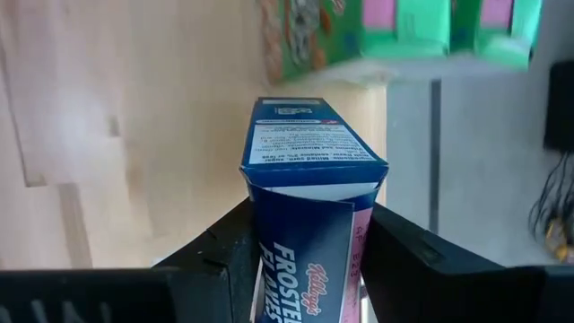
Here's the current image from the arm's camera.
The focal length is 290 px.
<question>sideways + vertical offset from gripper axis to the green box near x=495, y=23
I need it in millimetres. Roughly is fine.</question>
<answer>76 to the right, 67 up</answer>
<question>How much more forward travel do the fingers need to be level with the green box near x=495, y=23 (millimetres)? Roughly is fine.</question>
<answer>36</answer>
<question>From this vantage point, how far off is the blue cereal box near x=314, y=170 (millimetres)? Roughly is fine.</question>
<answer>80</answer>
